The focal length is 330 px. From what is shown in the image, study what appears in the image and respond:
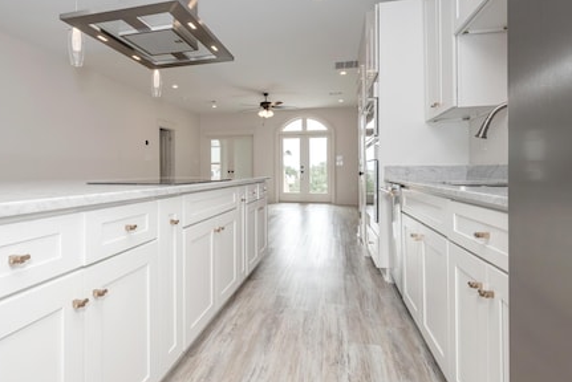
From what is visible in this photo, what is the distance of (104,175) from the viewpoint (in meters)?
5.44

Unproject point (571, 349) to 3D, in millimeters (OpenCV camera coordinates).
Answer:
(346, 193, 476)

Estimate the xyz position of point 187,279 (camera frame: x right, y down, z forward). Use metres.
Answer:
(-0.49, 0.42, 1.56)

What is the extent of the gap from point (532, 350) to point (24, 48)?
17.4ft

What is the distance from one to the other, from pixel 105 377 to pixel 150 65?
2.15 metres

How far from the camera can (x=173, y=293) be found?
4.65 ft

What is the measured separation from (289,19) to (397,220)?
2.47 m

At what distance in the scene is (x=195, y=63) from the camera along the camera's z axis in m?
2.36

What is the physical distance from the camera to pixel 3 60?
3431mm

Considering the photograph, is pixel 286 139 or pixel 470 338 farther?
pixel 286 139

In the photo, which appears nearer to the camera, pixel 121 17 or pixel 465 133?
pixel 121 17

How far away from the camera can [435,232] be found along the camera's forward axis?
5.34 feet

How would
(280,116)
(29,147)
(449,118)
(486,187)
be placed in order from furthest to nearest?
(280,116) > (29,147) > (449,118) > (486,187)

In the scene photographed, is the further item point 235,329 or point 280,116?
point 280,116

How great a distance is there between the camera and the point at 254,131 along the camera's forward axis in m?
9.37

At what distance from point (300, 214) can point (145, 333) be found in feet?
18.9

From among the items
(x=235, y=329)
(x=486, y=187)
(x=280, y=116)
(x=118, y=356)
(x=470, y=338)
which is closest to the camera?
(x=118, y=356)

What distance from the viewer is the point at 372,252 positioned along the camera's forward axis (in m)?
3.13

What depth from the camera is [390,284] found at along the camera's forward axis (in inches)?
111

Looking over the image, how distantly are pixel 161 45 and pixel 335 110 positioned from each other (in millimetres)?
7325

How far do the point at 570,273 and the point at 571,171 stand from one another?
0.42ft

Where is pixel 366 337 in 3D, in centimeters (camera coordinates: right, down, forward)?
(42, 81, 197)

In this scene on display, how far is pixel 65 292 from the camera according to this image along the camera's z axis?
823 millimetres
